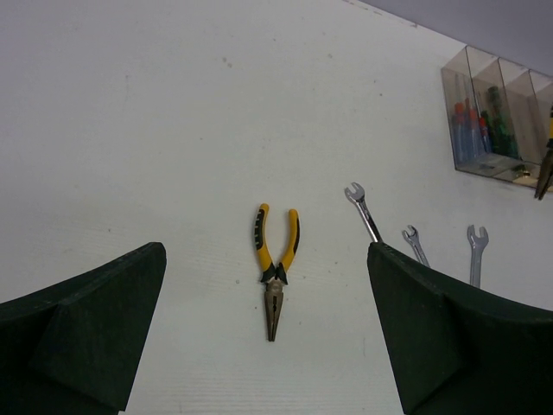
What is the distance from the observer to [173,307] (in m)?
0.363

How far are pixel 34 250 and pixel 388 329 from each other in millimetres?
360

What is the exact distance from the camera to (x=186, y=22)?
48.1 cm

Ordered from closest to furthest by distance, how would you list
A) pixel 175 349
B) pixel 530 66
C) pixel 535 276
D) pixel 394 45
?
1. pixel 175 349
2. pixel 535 276
3. pixel 394 45
4. pixel 530 66

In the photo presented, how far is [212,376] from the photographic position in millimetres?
355

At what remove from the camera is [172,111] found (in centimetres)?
43.1

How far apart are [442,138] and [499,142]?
12.9 cm

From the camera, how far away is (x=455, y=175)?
554mm

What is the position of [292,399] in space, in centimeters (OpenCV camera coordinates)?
(1.5, 20.7, 37.2)

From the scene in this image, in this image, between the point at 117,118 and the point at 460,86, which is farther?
the point at 460,86

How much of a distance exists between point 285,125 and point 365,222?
0.176m

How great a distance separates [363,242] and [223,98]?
0.273m

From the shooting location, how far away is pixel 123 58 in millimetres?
433

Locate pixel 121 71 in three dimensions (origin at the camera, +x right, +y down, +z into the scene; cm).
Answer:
(-20.1, -18.0, 42.7)

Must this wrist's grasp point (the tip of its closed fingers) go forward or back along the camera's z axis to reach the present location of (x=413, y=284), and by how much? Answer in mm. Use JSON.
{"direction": "back", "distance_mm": 49}

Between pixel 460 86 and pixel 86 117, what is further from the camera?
pixel 460 86

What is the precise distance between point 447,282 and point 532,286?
22.54 inches

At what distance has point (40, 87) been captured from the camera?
15.34 inches

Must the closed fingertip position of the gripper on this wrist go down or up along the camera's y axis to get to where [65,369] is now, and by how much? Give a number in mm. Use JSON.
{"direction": "down", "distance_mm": 22}

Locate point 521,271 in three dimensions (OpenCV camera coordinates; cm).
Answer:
(38.8, 9.5, 53.3)

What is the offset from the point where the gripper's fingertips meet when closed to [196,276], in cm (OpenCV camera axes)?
(-8.7, 5.6, 23.1)

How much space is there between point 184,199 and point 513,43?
30.36 inches

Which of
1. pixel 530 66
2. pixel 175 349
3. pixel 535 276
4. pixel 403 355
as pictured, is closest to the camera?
pixel 403 355

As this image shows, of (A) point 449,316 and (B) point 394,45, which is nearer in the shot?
(A) point 449,316

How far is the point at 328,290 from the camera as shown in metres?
0.423

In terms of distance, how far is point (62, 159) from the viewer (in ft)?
1.225

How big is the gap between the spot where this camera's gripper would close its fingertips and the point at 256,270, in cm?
25.9
